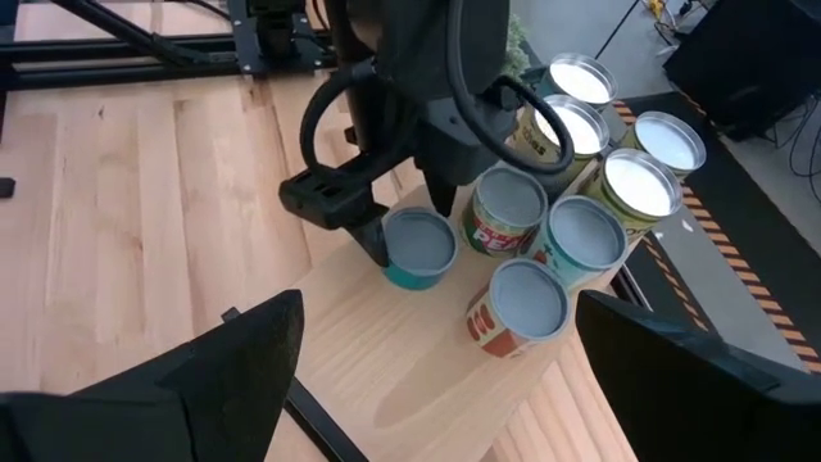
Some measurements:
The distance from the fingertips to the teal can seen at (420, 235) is 0.25 m.
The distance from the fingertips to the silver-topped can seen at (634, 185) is 0.29 m.
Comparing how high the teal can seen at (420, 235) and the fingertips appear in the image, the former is higher.
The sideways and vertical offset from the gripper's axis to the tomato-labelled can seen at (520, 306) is 0.07 m to the right and 0.10 m down.
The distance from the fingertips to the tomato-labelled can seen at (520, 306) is 0.22 m.
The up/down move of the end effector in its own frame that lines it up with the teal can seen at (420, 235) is 0.07 m down.
